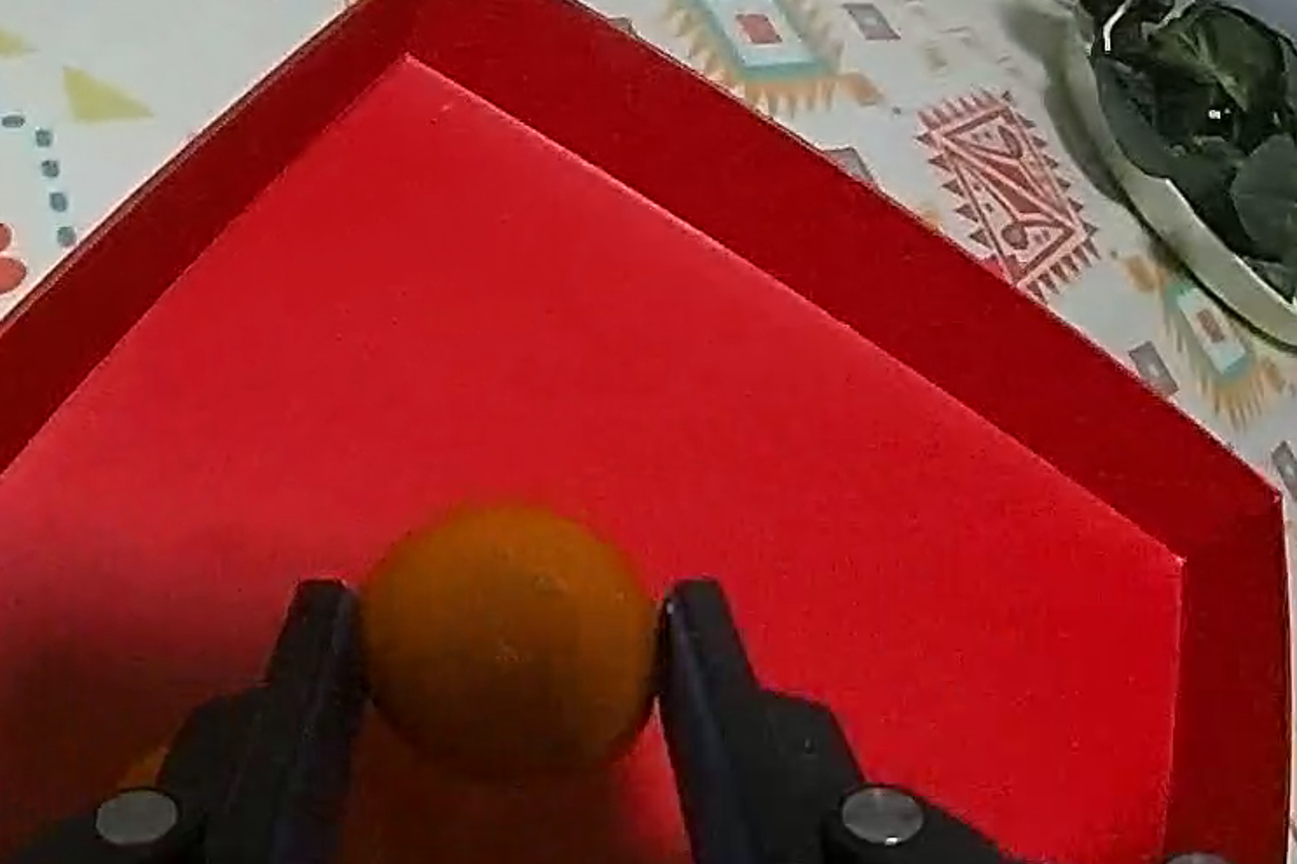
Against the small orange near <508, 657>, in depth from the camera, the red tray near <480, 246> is farther.
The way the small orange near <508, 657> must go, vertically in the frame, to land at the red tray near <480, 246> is up.
